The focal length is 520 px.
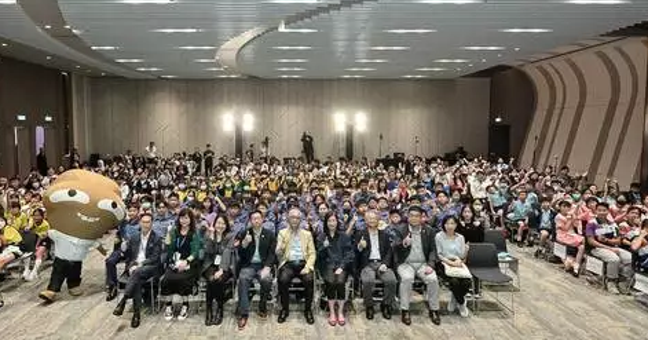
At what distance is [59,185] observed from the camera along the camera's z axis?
725 cm

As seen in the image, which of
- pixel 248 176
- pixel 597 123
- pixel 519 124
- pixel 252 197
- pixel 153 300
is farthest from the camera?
pixel 519 124

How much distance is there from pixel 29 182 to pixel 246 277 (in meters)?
9.86

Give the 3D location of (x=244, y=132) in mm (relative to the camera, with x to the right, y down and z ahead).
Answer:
(-3976, -1841, 25639)

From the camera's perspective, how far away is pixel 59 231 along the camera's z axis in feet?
23.7

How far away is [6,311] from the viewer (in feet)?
21.8

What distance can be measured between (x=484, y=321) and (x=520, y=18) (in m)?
6.16

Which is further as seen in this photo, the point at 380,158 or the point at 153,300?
the point at 380,158

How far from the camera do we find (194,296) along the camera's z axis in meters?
6.98

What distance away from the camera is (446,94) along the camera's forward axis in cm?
2641

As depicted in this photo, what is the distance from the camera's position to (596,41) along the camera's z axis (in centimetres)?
1521

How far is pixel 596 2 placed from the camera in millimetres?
8918

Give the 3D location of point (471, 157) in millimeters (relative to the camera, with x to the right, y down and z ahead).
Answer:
(7105, -626, 26343)

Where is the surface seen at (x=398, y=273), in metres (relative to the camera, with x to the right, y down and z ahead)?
(0.93, 1.31, 6.85)

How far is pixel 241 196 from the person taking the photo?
1127 cm

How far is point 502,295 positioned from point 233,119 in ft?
64.1

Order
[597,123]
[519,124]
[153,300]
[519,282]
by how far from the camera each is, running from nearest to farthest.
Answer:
1. [153,300]
2. [519,282]
3. [597,123]
4. [519,124]

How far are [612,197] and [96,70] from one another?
18629 millimetres

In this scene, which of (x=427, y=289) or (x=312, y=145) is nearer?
(x=427, y=289)

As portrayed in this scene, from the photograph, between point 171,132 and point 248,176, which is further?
point 171,132

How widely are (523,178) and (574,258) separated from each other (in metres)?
7.31

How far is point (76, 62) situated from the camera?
17635 millimetres

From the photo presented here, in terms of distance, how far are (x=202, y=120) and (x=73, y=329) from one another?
787 inches
